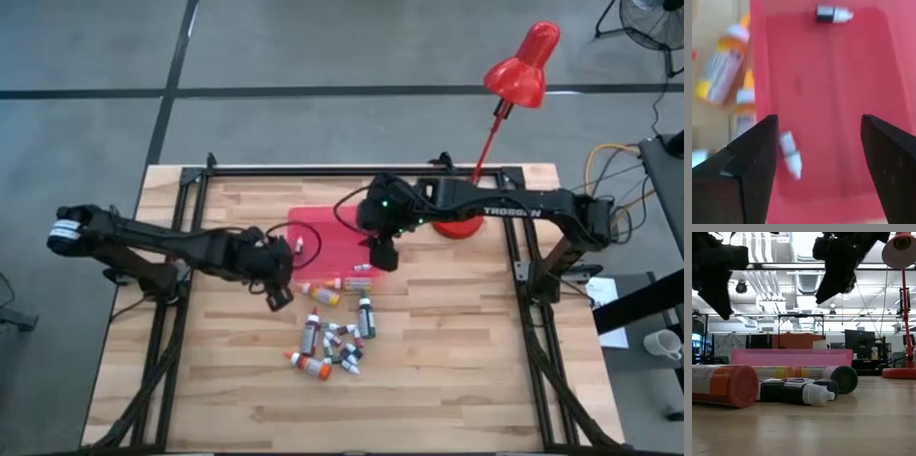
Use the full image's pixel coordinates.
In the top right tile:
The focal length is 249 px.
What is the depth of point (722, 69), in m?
0.270
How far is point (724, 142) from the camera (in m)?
0.280
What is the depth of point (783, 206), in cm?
26.3
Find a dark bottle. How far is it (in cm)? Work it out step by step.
Location: (832, 13)
Endpoints: (814, 12), (852, 15)
Size in pixels = sqrt((852 - 814)**2 + (15 - 12)**2) = 38 px
True size ~ 4.9 cm
Depth = focal length * true size / size in pixels = 249 * 4.9 / 38 = 32.1 cm
